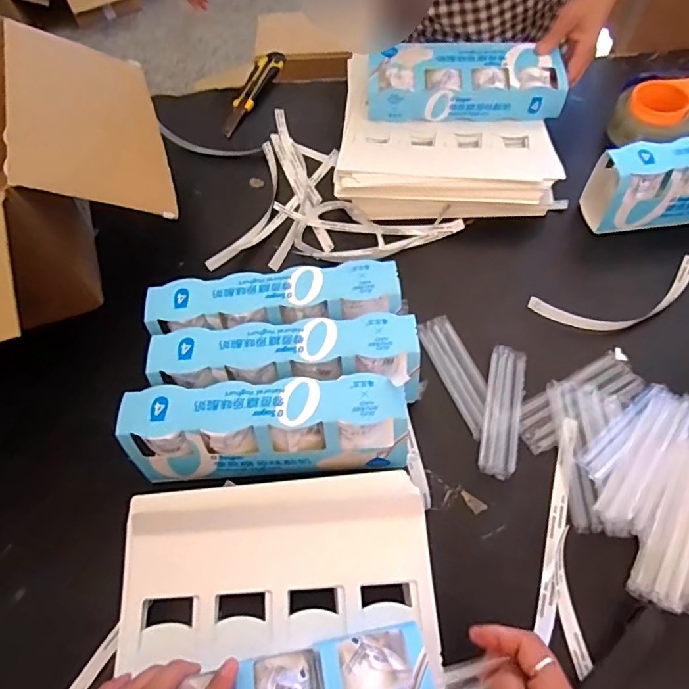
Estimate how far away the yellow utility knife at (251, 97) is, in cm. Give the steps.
Edges: (281, 53), (223, 133)
Actual span across the view ≈ 16.4 cm
Span in pixels = √((281 − 223)² + (133 − 53)²) = 99 px
Focal length ≈ 520 px
Depth = focal length × actual span / span in pixels = 520 × 16.4 / 99 = 86.1 cm
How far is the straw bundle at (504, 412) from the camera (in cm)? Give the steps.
Edges: (508, 346), (496, 478)
Actual span across the view ≈ 14.4 cm
Span in pixels = √((508 − 496)² + (478 − 346)²) = 133 px
Depth = focal length × actual span / span in pixels = 520 × 14.4 / 133 = 56.3 cm
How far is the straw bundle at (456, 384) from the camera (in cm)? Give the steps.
Edges: (418, 325), (480, 437)
Actual span across the view ≈ 14.7 cm
Span in pixels = √((480 − 418)² + (437 − 325)²) = 128 px
Depth = focal length × actual span / span in pixels = 520 × 14.7 / 128 = 59.7 cm
